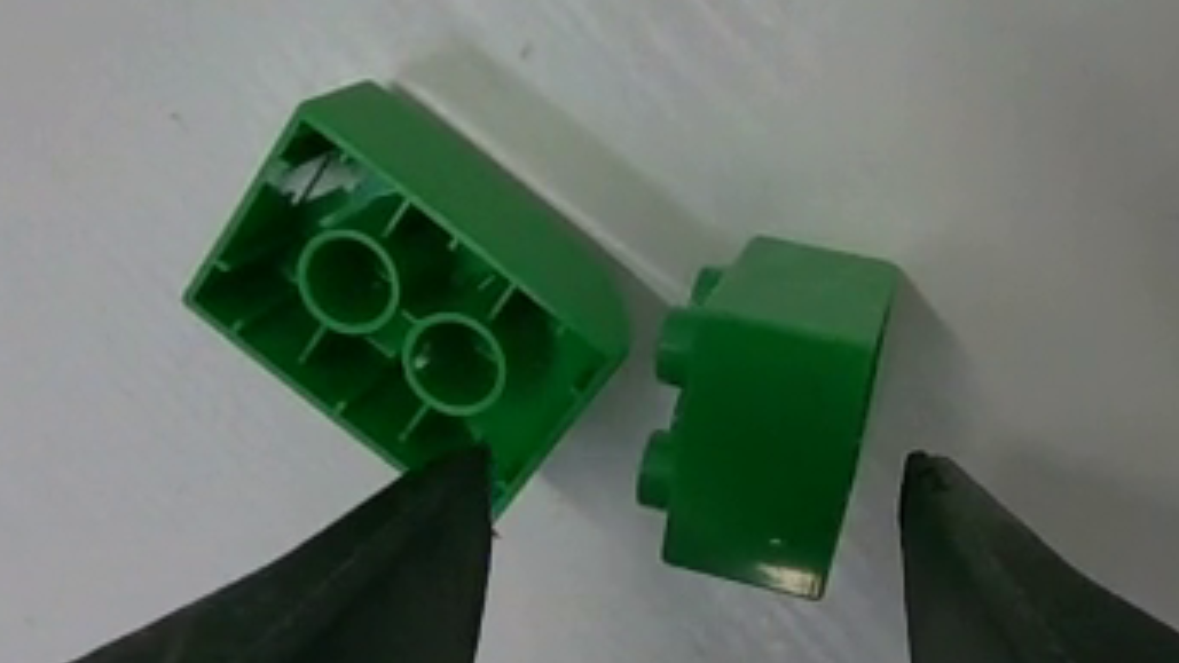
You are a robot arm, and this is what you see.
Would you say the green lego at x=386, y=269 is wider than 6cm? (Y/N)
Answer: N
